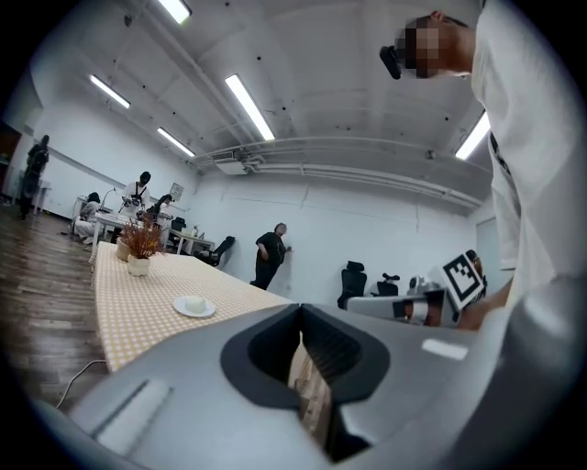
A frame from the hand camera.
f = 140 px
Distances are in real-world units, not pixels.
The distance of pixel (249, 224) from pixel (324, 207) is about 1.79 m.
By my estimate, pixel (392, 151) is 2.11 m from the camera.
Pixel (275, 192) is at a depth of 3.27 m.
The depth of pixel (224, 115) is 2.12 m.
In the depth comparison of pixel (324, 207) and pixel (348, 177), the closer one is pixel (348, 177).
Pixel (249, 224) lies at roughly 3.24 m from the camera.
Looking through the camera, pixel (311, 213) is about 2.89 m away.
